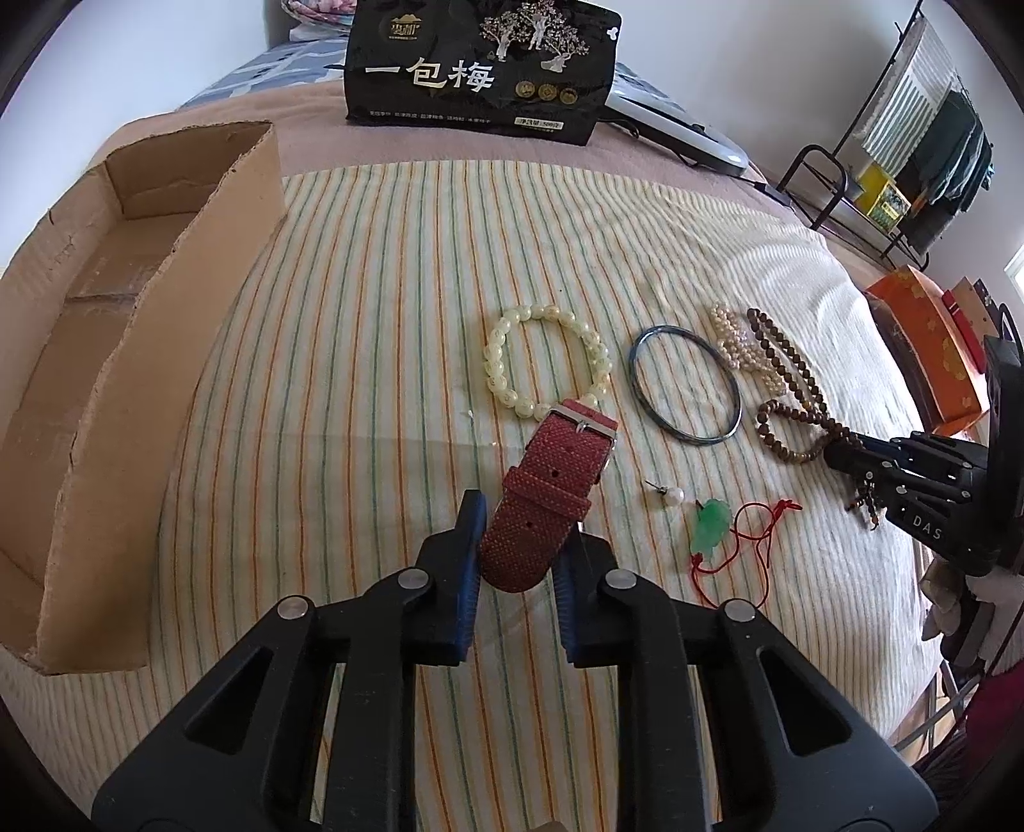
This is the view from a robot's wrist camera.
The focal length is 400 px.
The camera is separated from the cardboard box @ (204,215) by 4.0 in.
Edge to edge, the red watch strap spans 0.8 in.
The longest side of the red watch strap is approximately 2.1 in.
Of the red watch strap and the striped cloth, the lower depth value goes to the red watch strap.
